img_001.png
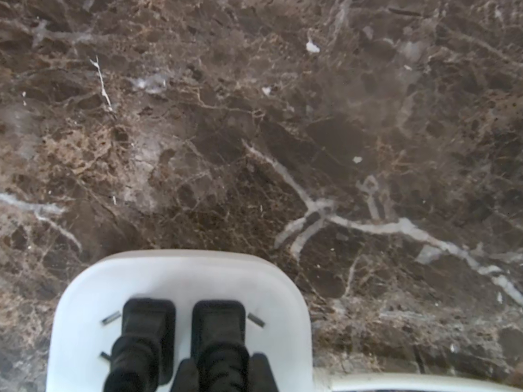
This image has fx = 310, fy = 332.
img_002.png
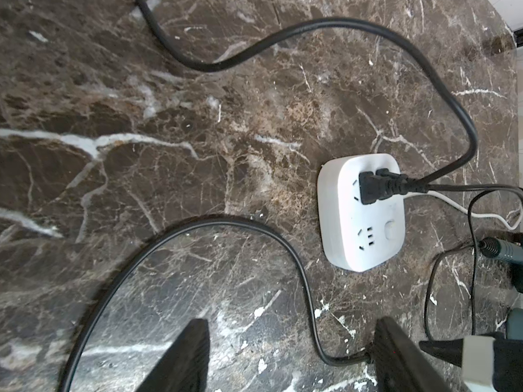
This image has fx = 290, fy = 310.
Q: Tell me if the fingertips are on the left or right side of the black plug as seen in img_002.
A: left
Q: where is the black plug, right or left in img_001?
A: left
